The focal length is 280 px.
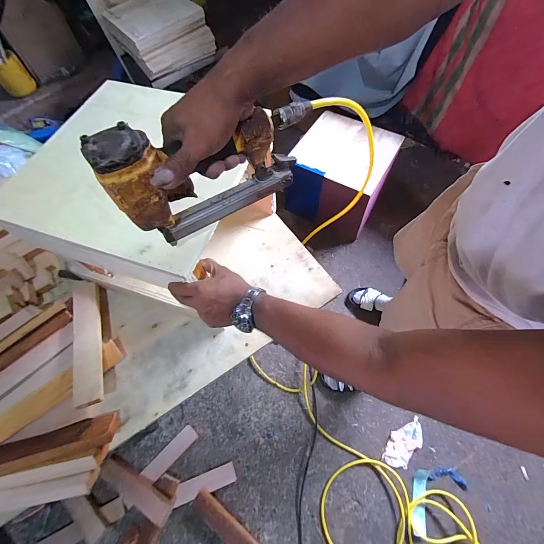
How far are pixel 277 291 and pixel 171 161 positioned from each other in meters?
0.513

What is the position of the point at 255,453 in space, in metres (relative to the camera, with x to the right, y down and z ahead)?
(-0.060, 0.670, 1.035)

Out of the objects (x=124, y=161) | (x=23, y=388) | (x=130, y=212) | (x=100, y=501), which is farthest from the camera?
(x=100, y=501)

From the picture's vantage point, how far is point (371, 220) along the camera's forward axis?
1484 mm

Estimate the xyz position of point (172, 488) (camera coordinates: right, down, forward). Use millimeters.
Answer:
(-346, 755, 976)

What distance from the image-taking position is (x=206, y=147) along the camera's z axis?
28.7cm

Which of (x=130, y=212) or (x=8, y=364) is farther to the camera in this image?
(x=8, y=364)

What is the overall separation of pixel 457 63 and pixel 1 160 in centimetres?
212.9

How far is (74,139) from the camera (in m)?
0.564

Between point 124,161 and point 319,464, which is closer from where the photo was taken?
point 124,161

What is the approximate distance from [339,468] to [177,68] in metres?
2.123

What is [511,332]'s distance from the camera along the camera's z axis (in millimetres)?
208

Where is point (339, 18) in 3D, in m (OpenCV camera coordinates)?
(0.061, -0.228, 0.252)

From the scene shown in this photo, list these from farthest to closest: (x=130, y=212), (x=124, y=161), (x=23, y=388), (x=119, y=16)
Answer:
(x=119, y=16) > (x=23, y=388) > (x=130, y=212) > (x=124, y=161)

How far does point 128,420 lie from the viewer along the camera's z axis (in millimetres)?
627

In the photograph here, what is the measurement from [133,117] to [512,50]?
4.939 ft

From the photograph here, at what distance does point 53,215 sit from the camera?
1.589 ft

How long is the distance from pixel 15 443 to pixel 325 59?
865 mm

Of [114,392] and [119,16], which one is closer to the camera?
[114,392]

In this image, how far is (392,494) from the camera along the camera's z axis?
96.3 centimetres

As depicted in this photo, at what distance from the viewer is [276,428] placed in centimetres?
106.8

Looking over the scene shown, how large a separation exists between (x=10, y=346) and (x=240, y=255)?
1.865ft

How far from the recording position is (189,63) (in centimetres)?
163.2
